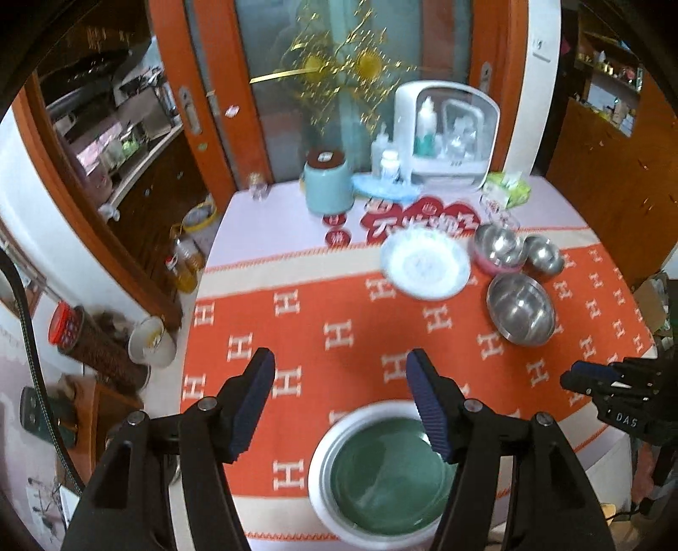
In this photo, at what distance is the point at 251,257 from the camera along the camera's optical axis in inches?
21.60

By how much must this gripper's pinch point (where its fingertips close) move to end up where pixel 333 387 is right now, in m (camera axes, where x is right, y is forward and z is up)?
(-0.005, 0.245, -0.118)

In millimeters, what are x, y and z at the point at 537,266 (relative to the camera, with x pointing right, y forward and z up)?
(403, 411, 41)

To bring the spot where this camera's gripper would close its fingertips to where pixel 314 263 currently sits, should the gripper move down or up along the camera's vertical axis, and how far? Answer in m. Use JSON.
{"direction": "up", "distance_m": 0.081}

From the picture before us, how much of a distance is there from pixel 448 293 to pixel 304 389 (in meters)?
0.29

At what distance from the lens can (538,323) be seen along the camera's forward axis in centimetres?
37.7

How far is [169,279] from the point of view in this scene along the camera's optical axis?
1.34 m

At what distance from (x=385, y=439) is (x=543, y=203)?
0.83 meters

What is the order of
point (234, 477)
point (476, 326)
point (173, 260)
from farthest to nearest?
point (173, 260)
point (476, 326)
point (234, 477)

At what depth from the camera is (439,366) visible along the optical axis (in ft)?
1.25

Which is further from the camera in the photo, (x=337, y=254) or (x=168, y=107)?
(x=168, y=107)

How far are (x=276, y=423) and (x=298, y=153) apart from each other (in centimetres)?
69.7

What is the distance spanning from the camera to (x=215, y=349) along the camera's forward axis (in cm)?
42.3

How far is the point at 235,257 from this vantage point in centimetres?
55.4

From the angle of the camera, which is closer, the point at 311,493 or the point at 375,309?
the point at 311,493

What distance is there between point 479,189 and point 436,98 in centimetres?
31.2

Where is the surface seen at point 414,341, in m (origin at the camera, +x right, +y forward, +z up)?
(0.126, 0.410, -0.090)

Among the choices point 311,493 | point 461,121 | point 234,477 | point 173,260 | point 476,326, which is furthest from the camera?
point 173,260

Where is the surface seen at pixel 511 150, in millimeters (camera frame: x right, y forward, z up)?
(595, 653, 466)

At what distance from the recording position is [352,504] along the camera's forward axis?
26.3 cm

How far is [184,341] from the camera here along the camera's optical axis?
1.27 m

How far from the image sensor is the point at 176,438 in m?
0.06

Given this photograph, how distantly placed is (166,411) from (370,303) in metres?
1.28

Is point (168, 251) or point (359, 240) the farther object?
point (168, 251)

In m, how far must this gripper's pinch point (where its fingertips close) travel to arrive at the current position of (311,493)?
0.28

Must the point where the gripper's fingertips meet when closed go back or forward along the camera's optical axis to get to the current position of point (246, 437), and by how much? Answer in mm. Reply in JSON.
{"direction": "back", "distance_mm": 55}

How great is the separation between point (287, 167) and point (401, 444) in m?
0.75
